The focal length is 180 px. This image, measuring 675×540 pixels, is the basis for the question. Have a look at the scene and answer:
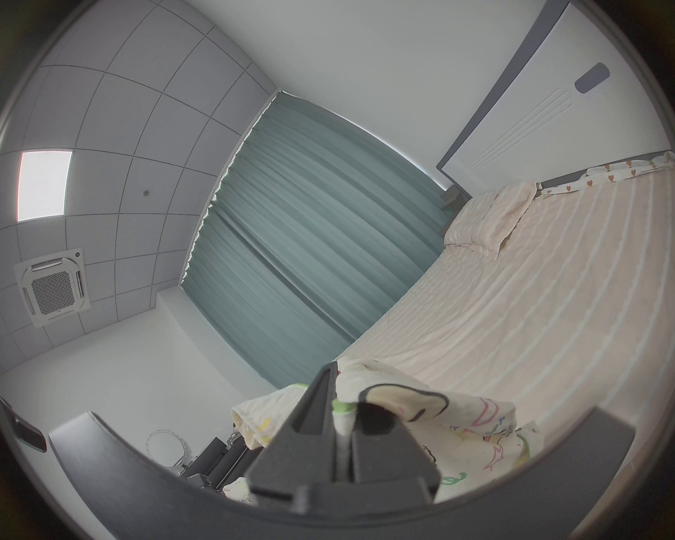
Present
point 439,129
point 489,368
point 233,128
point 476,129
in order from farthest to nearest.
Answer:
point 233,128, point 439,129, point 476,129, point 489,368

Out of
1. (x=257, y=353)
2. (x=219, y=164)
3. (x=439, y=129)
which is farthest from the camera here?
(x=257, y=353)

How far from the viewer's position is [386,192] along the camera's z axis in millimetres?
1594

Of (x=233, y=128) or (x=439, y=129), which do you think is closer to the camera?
(x=439, y=129)

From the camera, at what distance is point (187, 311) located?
7.676 ft

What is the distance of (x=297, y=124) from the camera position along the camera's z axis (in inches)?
64.43

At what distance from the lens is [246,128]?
1.74 metres

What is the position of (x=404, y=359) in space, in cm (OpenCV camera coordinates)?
(29.7, 38.8, 72.0)

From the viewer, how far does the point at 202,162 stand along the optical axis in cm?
159.9

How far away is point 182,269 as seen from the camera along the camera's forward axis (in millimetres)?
2429

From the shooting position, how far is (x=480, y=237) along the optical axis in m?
0.69

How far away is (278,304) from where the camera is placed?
209.9cm

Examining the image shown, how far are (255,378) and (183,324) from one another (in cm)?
134.0

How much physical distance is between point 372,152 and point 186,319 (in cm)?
331.0

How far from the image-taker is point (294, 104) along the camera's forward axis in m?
1.59

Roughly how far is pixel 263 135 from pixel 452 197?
6.976 ft

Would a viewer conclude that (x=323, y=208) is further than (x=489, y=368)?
Yes

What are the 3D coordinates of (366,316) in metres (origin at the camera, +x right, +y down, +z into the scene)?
(0.306, 0.481, 1.850)

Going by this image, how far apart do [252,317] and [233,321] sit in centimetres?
40.7

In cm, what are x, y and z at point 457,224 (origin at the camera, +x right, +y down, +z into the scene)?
(79.6, -29.9, 104.1)

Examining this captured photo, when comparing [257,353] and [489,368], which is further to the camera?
[257,353]

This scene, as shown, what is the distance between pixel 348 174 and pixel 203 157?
167.4 centimetres

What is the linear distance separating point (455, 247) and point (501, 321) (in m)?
0.80
